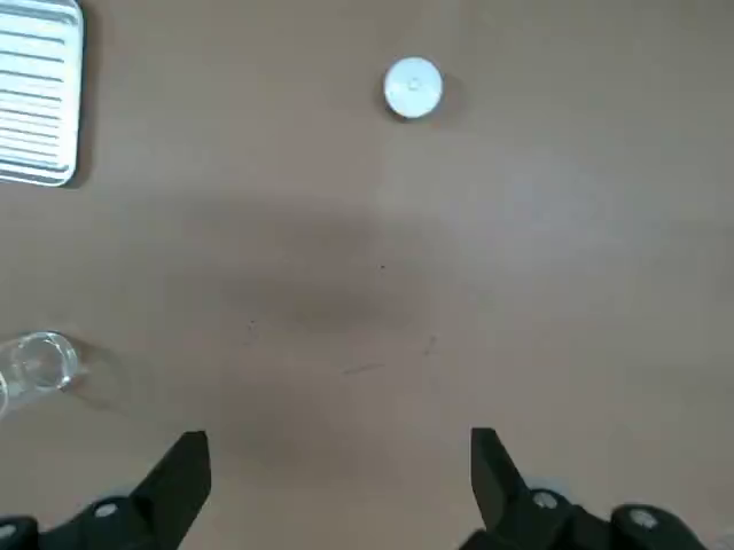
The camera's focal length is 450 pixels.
Distance between the spot at <428, 52> and the spot at <323, 251> please
Use centimetres. Just the number.
22.4
Distance between the spot at <369, 350> and the spot at <396, 71> please
Use centimetres. Just the number.
27.9
Distance between the spot at <282, 343> and the spot at <375, 206> please
Use centimetres. Just the number.
18.1
